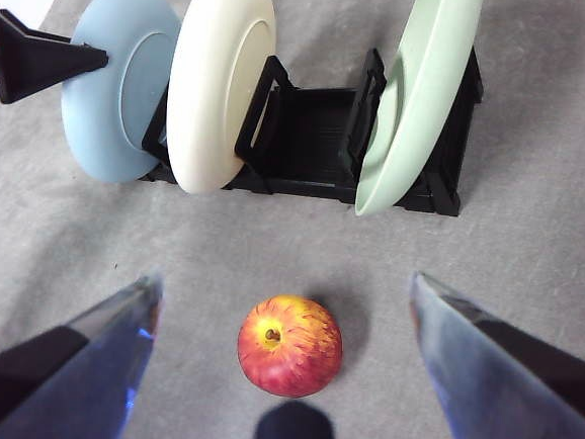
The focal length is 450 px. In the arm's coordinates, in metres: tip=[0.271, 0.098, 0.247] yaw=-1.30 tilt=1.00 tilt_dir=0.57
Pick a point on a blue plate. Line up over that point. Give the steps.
Blue plate: pixel (122, 86)
Where the gripper would land: (429, 401)
Offset right in the picture ≈ -0.209 m
Offset up in the picture ≈ 0.259 m
Picture right, in the arm's axes = (cos(yaw), sin(yaw)) = (cos(-1.30), sin(-1.30)) = (0.267, -0.964)
Picture up, in the arm's axes = (-sin(yaw), cos(yaw)) = (0.964, 0.267)
Move = offset right × picture right + offset up × picture up = -0.209 × (0.267, -0.964) + 0.259 × (0.964, 0.267) = (0.194, 0.271) m
New position = tip + move = (0.271, 0.098) + (0.194, 0.271) = (0.465, 0.369) m
Distance to move = √(0.194² + 0.271²) = 0.333 m
Lined up already (within 0.02 m)? 0.333 ≥ 0.02, so no
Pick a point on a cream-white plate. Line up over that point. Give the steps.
Cream-white plate: pixel (221, 67)
Where the gripper would land: (429, 401)
Offset right in the picture ≈ -0.083 m
Offset up in the picture ≈ 0.201 m
Picture right, in the arm's axes = (cos(yaw), sin(yaw)) = (cos(-1.30), sin(-1.30)) = (0.267, -0.964)
Picture up, in the arm's axes = (-sin(yaw), cos(yaw)) = (0.964, 0.267)
Move = offset right × picture right + offset up × picture up = -0.083 × (0.267, -0.964) + 0.201 × (0.964, 0.267) = (0.172, 0.134) m
New position = tip + move = (0.271, 0.098) + (0.172, 0.134) = (0.443, 0.232) m
Distance to move = √(0.172² + 0.134²) = 0.218 m
Lined up already (within 0.02 m)? 0.218 ≥ 0.02, so no
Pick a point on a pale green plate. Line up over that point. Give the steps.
Pale green plate: pixel (426, 75)
Where the gripper would land: (429, 401)
Offset right in the picture ≈ 0.049 m
Offset up in the picture ≈ 0.122 m
Picture right, in the arm's axes = (cos(yaw), sin(yaw)) = (cos(-1.30), sin(-1.30)) = (0.267, -0.964)
Picture up, in the arm's axes = (-sin(yaw), cos(yaw)) = (0.964, 0.267)
Move = offset right × picture right + offset up × picture up = 0.049 × (0.267, -0.964) + 0.122 × (0.964, 0.267) = (0.131, -0.015) m
New position = tip + move = (0.271, 0.098) + (0.131, -0.015) = (0.402, 0.083) m
Distance to move = √(0.131² + (-0.015)²) = 0.132 m
Lined up already (within 0.02 m)? 0.132 ≥ 0.02, so no
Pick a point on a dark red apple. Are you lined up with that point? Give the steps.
Dark red apple: pixel (289, 347)
Where the gripper would land: (429, 401)
Offset right in the picture ≈ -0.078 m
Offset up in the picture ≈ 0.030 m
Picture right, in the arm's axes = (cos(yaw), sin(yaw)) = (cos(-1.30), sin(-1.30)) = (0.267, -0.964)
Picture up, in the arm's axes = (-sin(yaw), cos(yaw)) = (0.964, 0.267)
Move = offset right × picture right + offset up × picture up = -0.078 × (0.267, -0.964) + 0.030 × (0.964, 0.267) = (0.008, 0.083) m
New position = tip + move = (0.271, 0.098) + (0.008, 0.083) = (0.279, 0.181) m
Distance to move = √(0.008² + 0.083²) = 0.083 m
Lined up (within 0.02 m)? 0.083 ≥ 0.02, so no
